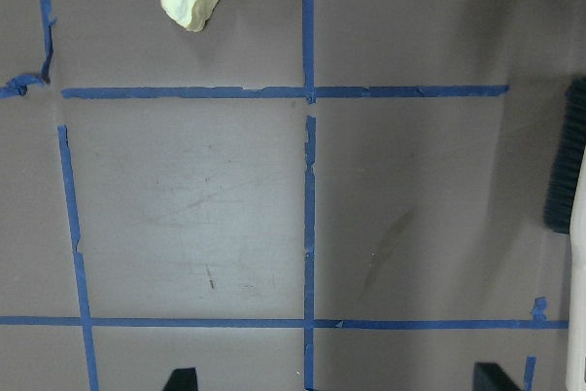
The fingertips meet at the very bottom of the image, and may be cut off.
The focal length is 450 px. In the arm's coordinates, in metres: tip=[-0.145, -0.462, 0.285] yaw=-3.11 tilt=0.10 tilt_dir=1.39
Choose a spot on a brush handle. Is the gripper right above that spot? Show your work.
Brush handle: pixel (584, 311)
Where the gripper would land: (317, 212)
Error right in the picture ≈ 0.231 m
Error up in the picture ≈ -0.078 m
Picture right, in the arm's axes = (cos(yaw), sin(yaw)) = (cos(-3.11), sin(-3.11)) = (-1.000, -0.032)
Picture up, in the arm's axes = (-sin(yaw), cos(yaw)) = (0.032, -1.000)
Move = error right × picture right + error up × picture up = 0.231 × (-1.000, -0.032) + (-0.078) × (0.032, -1.000) = (-0.233, 0.071) m
Goal = tip + move = (-0.145, -0.462) + (-0.233, 0.071) = (-0.378, -0.391) m
Distance to move = √((-0.233)² + 0.071²) = 0.244 m
Lined up (within 0.02 m)? 0.244 ≥ 0.02, so no
